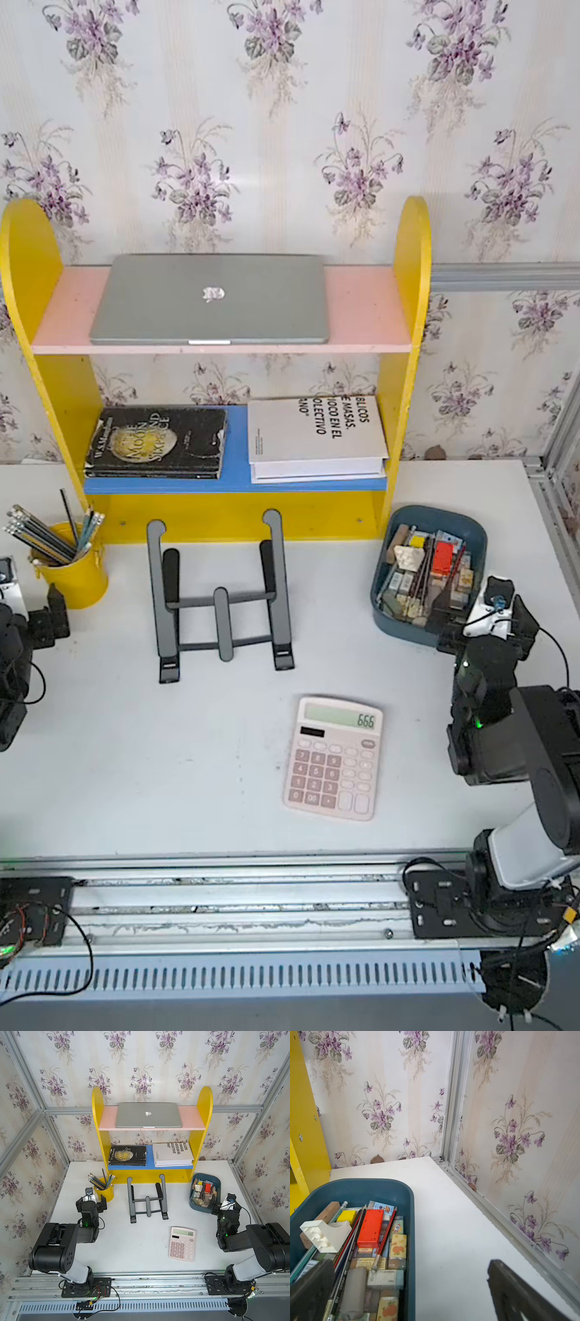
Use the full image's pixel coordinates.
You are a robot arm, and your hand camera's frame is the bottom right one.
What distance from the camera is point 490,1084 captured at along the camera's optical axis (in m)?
0.41

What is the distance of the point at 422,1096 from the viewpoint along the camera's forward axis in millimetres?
480

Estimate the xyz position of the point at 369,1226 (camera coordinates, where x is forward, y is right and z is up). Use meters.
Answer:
(0.227, -0.097, -0.070)

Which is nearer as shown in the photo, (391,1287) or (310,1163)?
(391,1287)

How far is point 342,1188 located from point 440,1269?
0.20 m

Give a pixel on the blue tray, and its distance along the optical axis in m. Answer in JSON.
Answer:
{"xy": [349, 1186], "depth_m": 0.269}

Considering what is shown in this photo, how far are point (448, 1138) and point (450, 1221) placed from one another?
314 mm

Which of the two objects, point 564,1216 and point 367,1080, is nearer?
point 564,1216

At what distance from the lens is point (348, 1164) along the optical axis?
463 mm

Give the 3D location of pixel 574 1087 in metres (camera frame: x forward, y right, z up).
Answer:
(0.283, 0.205, 0.125)

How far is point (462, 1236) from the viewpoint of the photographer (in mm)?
285

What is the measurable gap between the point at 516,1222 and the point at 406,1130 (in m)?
0.37

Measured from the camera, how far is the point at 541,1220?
0.35 metres

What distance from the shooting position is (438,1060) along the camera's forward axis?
0.46 m

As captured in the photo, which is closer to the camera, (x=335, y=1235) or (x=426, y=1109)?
(x=335, y=1235)

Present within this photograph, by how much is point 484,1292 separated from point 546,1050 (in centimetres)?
36.4

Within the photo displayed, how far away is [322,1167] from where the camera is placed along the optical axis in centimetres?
31.1

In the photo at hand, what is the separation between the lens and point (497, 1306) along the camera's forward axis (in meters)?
0.09
